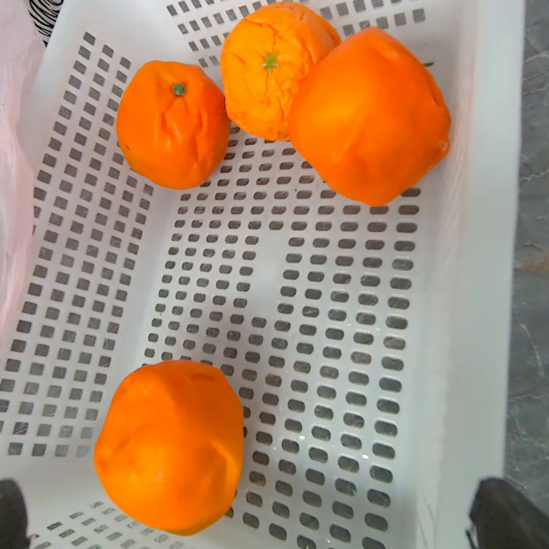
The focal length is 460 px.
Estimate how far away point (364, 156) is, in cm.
21.1
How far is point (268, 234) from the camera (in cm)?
29.5
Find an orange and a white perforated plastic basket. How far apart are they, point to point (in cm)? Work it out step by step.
Orange: pixel (171, 435), depth ≈ 20.6 cm
White perforated plastic basket: pixel (345, 303), depth ≈ 25.5 cm
Gap in the image plane ≈ 10.0 cm
Depth gap = 25.5 - 20.6 = 4.9 cm
Total distance = √(gap in the image plane² + depth gap²) = √(10.0² + 4.9²) = 11.1 cm
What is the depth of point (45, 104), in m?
0.282
